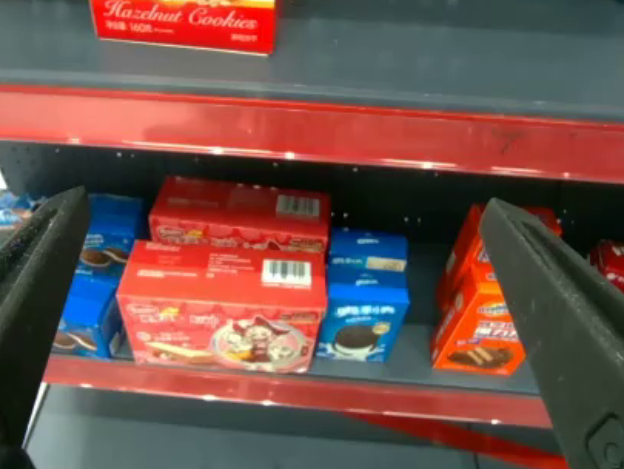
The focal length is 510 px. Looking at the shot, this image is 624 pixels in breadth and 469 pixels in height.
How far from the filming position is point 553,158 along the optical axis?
362 millimetres

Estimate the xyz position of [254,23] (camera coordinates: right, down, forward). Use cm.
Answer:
(-4.3, -15.5, 36.8)

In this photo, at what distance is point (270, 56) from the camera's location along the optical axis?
378mm

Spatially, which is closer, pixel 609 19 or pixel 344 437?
pixel 609 19

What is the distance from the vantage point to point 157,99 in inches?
12.72

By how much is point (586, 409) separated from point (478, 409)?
0.631 m

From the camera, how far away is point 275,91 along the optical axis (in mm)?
338

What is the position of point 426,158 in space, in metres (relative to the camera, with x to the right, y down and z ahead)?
(0.075, -0.052, 0.354)

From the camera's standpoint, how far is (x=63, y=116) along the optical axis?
0.321 m

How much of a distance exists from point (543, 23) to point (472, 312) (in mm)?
303

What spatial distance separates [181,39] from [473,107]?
217mm

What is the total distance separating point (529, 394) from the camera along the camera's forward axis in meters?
0.661

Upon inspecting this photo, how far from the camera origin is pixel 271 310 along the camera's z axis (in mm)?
530

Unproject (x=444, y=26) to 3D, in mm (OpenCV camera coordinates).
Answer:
(106, -170, 430)

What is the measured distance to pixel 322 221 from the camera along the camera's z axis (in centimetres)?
63.1

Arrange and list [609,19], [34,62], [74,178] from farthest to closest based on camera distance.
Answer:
[74,178] → [609,19] → [34,62]

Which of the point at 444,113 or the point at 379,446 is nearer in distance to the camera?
the point at 444,113

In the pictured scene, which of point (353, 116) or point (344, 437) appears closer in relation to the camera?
point (353, 116)

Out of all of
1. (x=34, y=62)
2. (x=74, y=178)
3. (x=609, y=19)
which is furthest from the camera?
(x=74, y=178)

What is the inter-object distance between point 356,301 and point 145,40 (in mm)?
353

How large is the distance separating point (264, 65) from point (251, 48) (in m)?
0.022

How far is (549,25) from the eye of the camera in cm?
45.2

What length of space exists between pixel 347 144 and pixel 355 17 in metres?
0.146
